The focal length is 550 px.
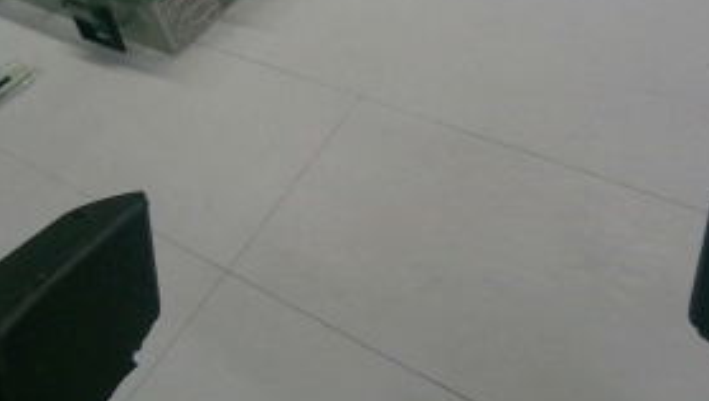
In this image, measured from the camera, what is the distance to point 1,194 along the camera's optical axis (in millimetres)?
233

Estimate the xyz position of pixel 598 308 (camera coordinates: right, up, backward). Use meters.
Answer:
(0.077, -0.034, -0.173)

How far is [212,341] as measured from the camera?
0.184 m

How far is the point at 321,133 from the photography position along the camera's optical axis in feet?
0.751

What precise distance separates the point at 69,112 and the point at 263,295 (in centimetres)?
14.0

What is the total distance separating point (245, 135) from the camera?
234 mm

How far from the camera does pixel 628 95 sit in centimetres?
21.8

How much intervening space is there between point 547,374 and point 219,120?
0.164m

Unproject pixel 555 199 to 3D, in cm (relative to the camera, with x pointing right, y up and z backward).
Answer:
(7.2, 0.1, -19.7)

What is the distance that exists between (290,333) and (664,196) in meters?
0.138

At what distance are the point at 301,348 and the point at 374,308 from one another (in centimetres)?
2.7

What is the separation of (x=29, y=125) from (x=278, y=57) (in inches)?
4.64

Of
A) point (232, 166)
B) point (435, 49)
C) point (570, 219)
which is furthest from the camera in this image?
point (435, 49)

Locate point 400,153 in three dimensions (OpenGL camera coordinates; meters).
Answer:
(0.018, 0.019, -0.217)

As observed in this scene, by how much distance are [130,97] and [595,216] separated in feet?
0.676

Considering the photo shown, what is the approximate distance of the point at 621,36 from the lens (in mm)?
236

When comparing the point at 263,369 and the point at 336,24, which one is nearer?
the point at 263,369

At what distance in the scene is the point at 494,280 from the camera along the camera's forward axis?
7.21 inches

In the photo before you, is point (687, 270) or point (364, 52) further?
point (364, 52)

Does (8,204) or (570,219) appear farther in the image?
(8,204)

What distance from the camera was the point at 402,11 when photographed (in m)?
0.265

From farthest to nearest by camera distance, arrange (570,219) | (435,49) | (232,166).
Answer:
(435,49) → (232,166) → (570,219)

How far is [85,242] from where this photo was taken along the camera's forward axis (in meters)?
0.074
